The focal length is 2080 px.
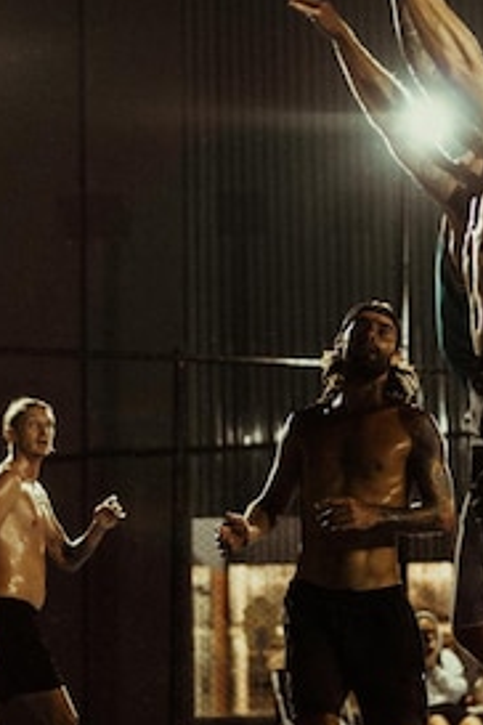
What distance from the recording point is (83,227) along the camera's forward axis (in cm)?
1811

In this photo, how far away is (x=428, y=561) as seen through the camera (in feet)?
60.7

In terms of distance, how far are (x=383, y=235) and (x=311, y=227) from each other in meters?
0.64

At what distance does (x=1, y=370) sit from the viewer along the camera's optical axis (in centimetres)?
1761

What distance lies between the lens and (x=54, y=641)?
17395 mm

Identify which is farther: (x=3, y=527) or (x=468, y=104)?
(x=3, y=527)

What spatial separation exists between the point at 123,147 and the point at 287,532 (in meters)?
3.67

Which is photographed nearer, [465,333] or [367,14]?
[465,333]

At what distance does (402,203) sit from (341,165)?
2.11 ft

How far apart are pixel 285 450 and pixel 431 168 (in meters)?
1.95

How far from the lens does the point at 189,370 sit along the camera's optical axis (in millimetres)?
18032

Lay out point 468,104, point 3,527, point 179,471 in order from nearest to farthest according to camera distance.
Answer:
point 468,104
point 3,527
point 179,471

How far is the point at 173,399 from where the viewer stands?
1697 centimetres

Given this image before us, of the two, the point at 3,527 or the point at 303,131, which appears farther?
the point at 303,131

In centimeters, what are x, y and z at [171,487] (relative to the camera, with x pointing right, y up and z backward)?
(-59, -104, -1742)

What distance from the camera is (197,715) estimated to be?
17791 mm

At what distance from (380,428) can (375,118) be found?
1.60 metres

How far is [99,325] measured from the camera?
1799cm

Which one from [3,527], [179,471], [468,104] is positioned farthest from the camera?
[179,471]

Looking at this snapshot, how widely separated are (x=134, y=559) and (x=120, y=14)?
4.84 meters

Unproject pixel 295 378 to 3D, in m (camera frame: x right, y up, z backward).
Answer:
(0.47, -0.14, -17.95)

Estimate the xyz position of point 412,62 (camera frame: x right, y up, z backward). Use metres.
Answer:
(0.54, 0.94, -6.51)

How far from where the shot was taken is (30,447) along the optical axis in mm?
11366
